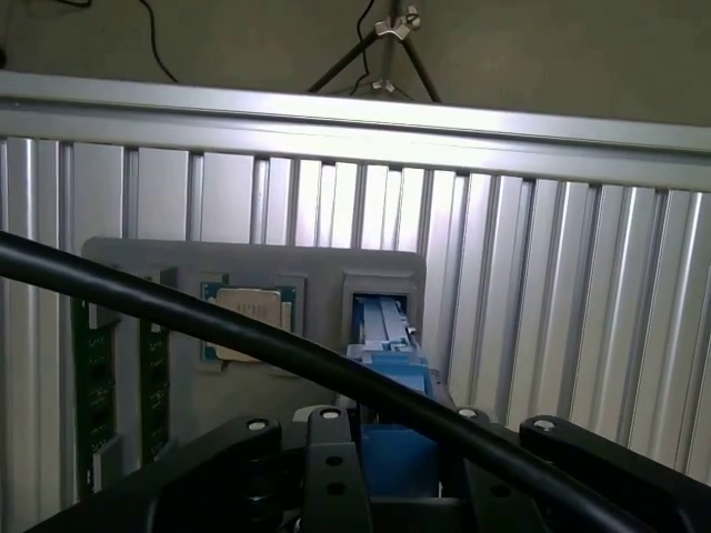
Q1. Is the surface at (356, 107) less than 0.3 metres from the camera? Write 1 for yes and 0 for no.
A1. 1

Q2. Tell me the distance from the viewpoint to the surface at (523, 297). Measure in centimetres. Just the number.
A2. 27

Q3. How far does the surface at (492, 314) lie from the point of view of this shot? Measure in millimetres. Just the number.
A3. 270

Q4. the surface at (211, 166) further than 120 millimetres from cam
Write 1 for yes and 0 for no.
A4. 1

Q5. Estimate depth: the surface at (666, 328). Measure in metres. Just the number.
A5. 0.27

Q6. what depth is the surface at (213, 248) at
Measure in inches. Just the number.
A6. 10

